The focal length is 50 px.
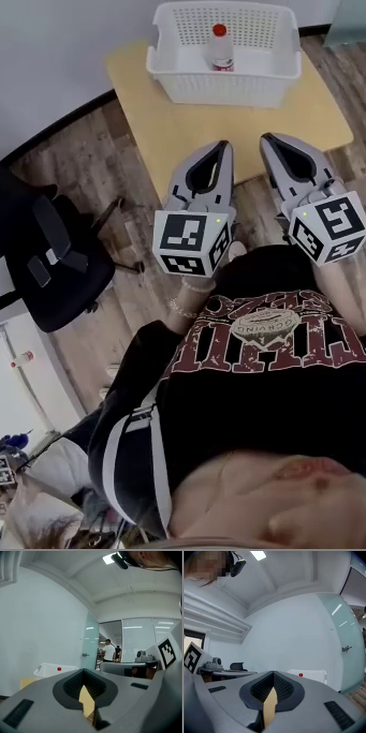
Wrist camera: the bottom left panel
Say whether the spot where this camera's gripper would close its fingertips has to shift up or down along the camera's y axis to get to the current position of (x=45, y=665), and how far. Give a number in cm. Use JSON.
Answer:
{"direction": "down", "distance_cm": 19.3}

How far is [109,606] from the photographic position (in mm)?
2289

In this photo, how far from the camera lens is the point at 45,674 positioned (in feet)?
1.236

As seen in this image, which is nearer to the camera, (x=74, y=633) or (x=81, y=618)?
(x=74, y=633)

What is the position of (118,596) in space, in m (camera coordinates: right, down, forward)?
(1.404, -2.183, 2.040)

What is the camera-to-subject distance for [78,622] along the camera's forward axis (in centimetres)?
139.1

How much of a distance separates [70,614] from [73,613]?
101 millimetres

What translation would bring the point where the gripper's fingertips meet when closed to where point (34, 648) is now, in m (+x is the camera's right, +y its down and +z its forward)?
(-0.848, 0.057, 0.443)

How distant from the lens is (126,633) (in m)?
1.759

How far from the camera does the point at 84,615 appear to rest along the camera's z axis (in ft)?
5.147

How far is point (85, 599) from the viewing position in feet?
6.408

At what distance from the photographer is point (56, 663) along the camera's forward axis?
0.880 meters

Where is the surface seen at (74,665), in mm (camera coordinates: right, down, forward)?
(-415, 606, 1277)

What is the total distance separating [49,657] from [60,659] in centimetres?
22.5

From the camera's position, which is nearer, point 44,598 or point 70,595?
point 44,598

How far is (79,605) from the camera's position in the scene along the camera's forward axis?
1.380 metres

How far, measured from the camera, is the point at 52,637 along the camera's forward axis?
0.824 m

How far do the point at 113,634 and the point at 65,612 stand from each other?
387.3 centimetres

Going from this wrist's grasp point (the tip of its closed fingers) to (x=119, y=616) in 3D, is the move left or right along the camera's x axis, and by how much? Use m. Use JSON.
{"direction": "right", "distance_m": 1.210}

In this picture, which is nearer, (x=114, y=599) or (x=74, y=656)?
(x=74, y=656)

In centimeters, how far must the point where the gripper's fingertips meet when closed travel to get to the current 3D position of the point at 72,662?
128.0

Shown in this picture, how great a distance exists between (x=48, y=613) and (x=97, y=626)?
71.29 inches

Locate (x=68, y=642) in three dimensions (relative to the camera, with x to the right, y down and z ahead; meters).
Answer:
(-0.499, 0.004, 1.123)

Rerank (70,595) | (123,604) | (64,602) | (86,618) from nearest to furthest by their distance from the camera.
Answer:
(64,602) < (70,595) < (86,618) < (123,604)

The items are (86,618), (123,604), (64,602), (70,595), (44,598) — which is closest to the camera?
(44,598)

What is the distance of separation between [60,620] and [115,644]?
4.750 m

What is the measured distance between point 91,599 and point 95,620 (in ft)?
3.983
